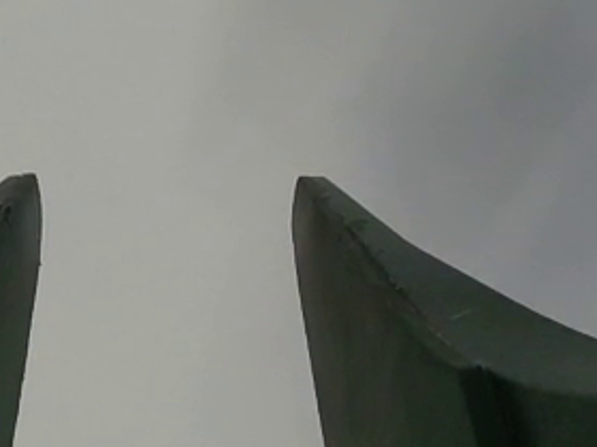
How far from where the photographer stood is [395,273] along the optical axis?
98mm

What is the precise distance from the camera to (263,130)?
26.3 cm

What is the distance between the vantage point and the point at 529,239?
24.1 cm

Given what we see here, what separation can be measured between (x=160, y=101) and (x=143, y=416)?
0.361 ft

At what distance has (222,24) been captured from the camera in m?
0.263

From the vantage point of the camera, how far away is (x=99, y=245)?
0.291 metres

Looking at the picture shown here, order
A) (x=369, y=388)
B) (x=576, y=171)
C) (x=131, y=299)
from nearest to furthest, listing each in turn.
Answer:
(x=369, y=388), (x=576, y=171), (x=131, y=299)

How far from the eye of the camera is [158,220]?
281mm

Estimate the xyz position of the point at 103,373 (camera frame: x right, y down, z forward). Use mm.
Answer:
(-70, 54, 298)

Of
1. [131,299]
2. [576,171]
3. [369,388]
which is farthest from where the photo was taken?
[131,299]

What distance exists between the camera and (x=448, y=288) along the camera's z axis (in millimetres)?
96

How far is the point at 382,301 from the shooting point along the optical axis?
0.304 feet

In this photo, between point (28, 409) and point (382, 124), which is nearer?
point (382, 124)

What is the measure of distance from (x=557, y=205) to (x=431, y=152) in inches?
1.41

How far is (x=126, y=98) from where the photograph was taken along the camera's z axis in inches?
10.99

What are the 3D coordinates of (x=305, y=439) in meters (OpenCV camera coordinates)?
(0.001, 0.067, 0.273)

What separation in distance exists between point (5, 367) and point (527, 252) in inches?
6.40

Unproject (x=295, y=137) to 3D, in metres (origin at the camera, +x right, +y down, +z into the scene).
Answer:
(-0.001, -0.027, 0.260)

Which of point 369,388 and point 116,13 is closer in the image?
point 369,388

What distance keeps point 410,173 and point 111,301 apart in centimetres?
11.5

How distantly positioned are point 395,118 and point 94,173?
108 millimetres

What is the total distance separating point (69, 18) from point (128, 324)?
11.1 centimetres
